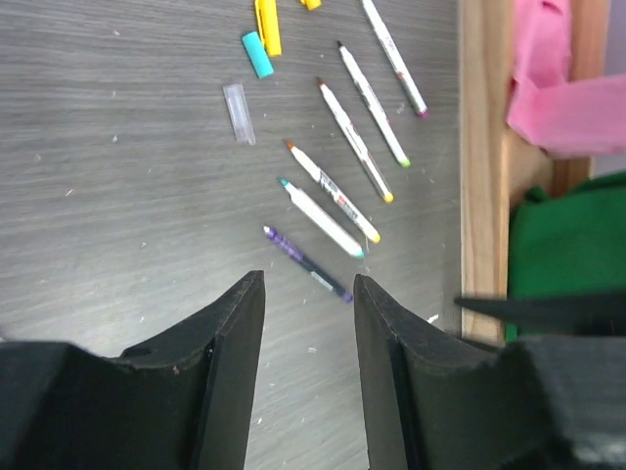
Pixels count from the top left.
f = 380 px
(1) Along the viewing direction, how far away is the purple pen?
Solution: 310 mm
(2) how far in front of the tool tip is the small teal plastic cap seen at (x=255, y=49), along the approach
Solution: 196 mm
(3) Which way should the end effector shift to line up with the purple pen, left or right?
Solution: Left
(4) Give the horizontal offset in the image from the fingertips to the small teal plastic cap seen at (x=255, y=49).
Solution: 40 mm left
